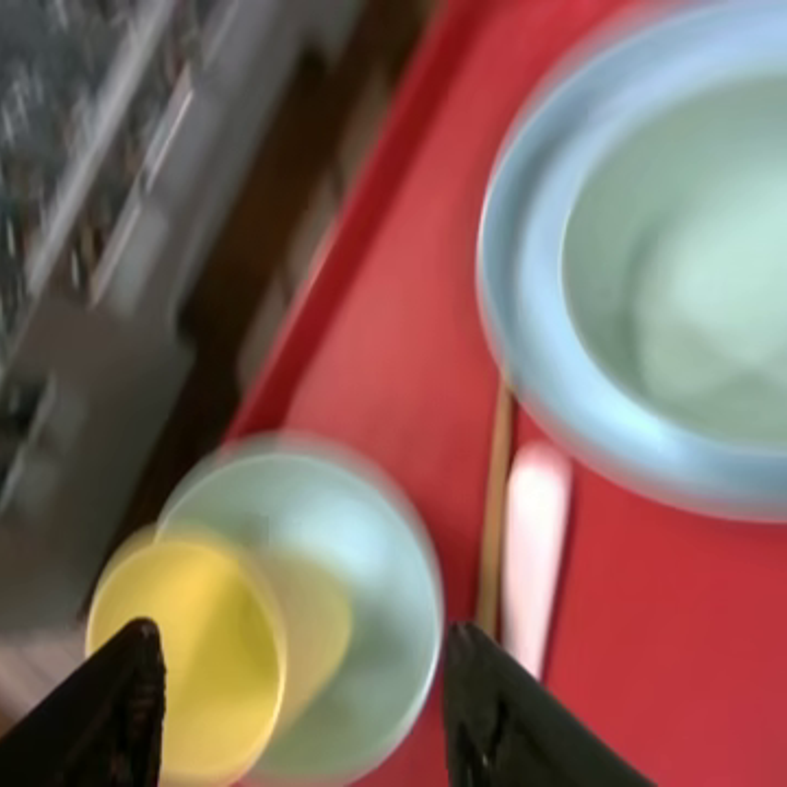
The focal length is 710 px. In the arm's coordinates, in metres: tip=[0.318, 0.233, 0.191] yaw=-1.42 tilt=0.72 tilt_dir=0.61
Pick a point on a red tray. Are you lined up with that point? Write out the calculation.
Red tray: pixel (781, 654)
Going straight down, the gripper lands at: (485, 577)
Gap right in the picture ≈ 0.094 m
Gap up in the picture ≈ -0.022 m
Picture right, in the arm's axes = (cos(yaw), sin(yaw)) = (cos(-1.42), sin(-1.42)) = (0.150, -0.989)
Picture up, in the arm's axes = (-sin(yaw), cos(yaw)) = (0.989, 0.150)
Move = gap right · picture right + gap up · picture up = 0.094 · (0.150, -0.989) + (-0.022) · (0.989, 0.150) = (-0.008, -0.096) m
New position = tip + move = (0.318, 0.233) + (-0.008, -0.096) = (0.310, 0.137) m
Distance to move = √((-0.008)² + (-0.096)²) = 0.096 m
Lined up (within 0.02 m)? 0.096 ≥ 0.02, so no
